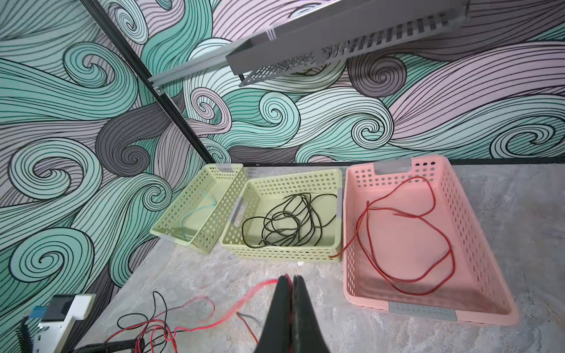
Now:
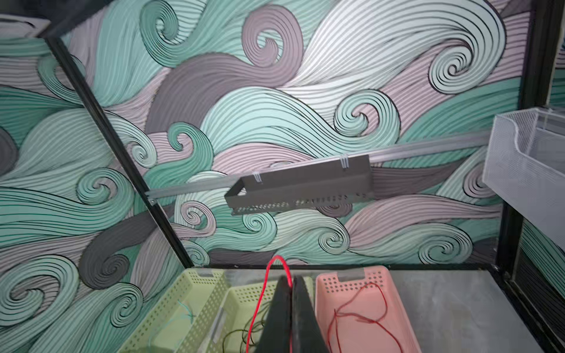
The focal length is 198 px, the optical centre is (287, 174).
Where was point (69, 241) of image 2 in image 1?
[76, 126]
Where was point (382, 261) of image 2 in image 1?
hidden
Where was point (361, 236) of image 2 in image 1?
[410, 124]
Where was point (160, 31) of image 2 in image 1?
out of view
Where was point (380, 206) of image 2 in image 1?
[452, 72]
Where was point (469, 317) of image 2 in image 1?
[558, 217]
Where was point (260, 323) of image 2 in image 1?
[282, 213]
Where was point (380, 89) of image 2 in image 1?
out of view
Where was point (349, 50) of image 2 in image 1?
out of view
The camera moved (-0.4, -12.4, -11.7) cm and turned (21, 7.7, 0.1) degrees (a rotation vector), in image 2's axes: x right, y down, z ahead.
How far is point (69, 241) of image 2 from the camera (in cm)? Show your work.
Match in image 1: (76, 126)
Lens distortion: small
With the camera's turn undone = (76, 126) rotated by (-21, -7.7, -0.1) degrees = (16, 198)
Shift in x = 16 - 69 = -53 px
Pixels from centre = 16 - 287 = -271 px
Depth = (focal length · move right - pixels from centre · move ahead) / shift = (198 · (-0.4) - (-271) · (-11.7)) / (-53) = (-79.2 - 3170.7) / (-53) = -3249.9 / (-53) = 61.3 cm
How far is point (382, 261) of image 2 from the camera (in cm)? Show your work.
Match in image 1: hidden, so can't triangulate
Depth by eye ≈ 69.5 cm
